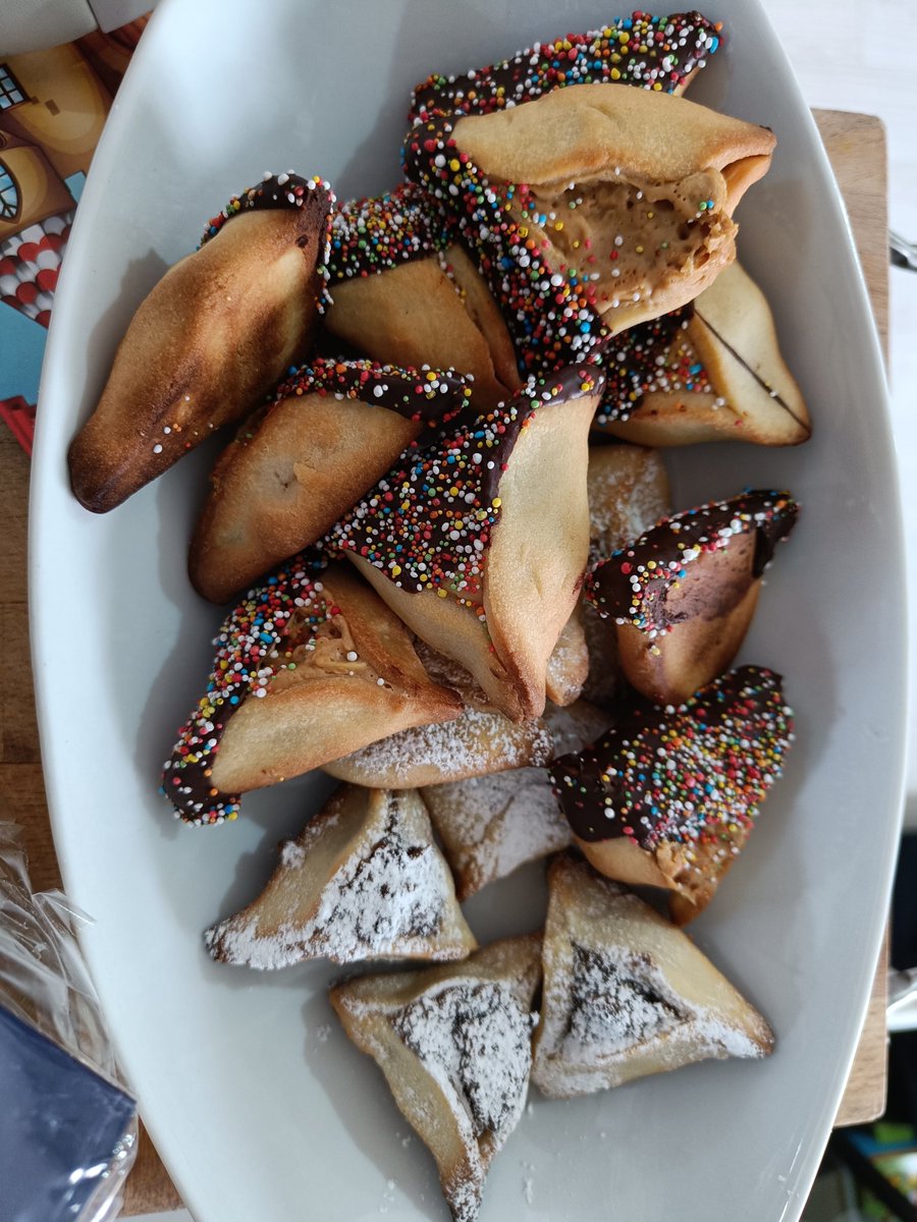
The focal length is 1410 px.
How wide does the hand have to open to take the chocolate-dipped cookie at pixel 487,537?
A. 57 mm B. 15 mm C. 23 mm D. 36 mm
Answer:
A
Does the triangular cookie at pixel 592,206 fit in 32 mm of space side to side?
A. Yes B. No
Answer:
B
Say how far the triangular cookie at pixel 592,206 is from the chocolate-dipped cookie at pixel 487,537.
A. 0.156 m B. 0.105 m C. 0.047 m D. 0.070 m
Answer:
D
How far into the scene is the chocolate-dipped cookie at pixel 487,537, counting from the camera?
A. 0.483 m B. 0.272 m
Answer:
B
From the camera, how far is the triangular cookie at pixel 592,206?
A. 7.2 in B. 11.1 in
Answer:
B
